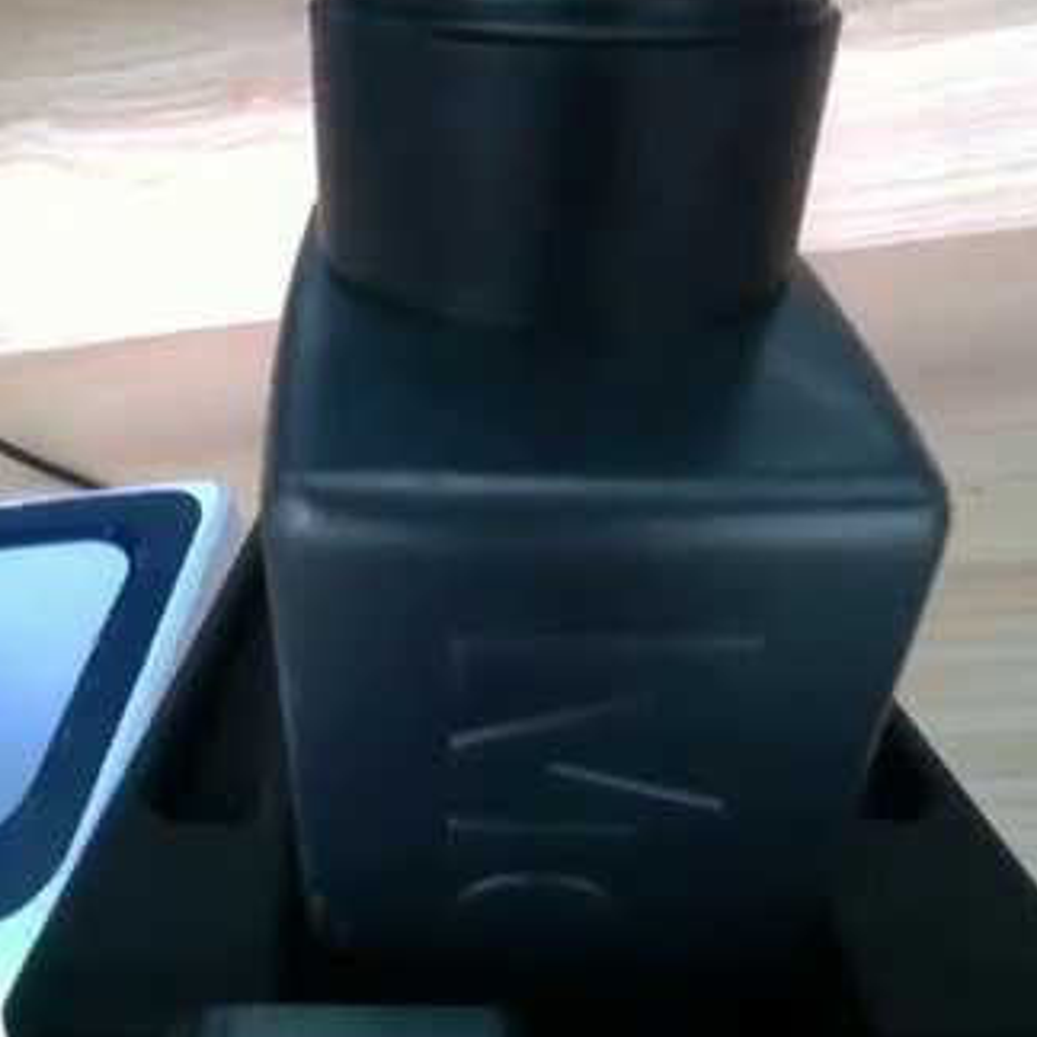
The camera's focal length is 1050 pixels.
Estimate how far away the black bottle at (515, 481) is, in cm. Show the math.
Physical size ≈ 3.6 cm
Endpoints: (267, 481), (939, 481)
Apparent size = 939 - 267 = 672 px
Distance = focal length × physical size / apparent size = 1050 × 3.6 / 672 = 5.6 cm
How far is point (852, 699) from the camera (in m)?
0.060
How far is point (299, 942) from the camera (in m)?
0.072
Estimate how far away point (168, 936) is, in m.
0.069
